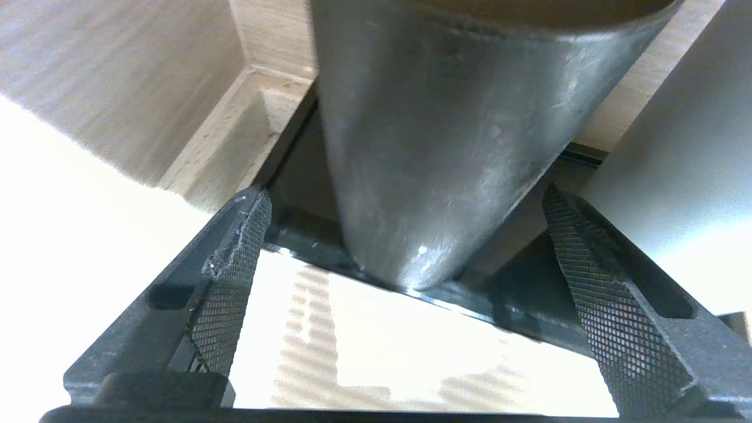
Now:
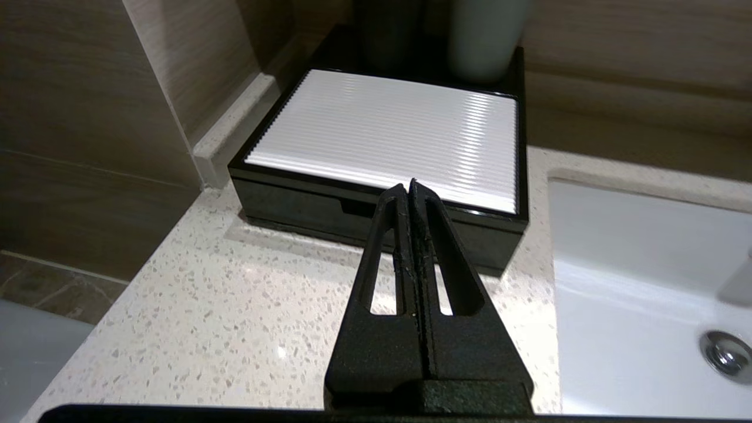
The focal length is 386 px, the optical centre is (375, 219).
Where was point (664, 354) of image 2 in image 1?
out of view
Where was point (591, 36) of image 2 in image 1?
out of view
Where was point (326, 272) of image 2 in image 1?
out of view
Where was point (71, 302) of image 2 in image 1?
out of view
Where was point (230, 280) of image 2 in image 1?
out of view
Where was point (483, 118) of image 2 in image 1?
out of view
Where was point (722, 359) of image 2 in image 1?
out of view
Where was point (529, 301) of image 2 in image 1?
out of view
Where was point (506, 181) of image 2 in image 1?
out of view
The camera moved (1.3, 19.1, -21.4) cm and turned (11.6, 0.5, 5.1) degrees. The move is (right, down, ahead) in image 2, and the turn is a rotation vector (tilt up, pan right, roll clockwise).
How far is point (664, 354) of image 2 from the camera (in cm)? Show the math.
In image 1: out of view, so can't triangulate
Depth by eye ≈ 40.7 cm
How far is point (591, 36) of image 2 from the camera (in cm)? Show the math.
In image 1: out of view, so can't triangulate
Depth by eye ≈ 39.1 cm
